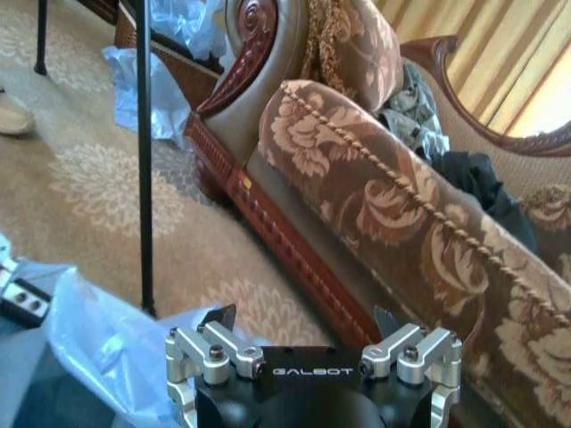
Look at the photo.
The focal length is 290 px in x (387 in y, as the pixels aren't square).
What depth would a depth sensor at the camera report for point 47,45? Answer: It's 1060mm away.
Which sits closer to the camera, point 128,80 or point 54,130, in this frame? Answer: Point 54,130 is closer.
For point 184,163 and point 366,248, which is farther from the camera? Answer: Point 184,163 is farther.
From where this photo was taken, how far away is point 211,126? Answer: Estimated at 975mm.
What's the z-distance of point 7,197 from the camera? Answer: Roughly 575mm.
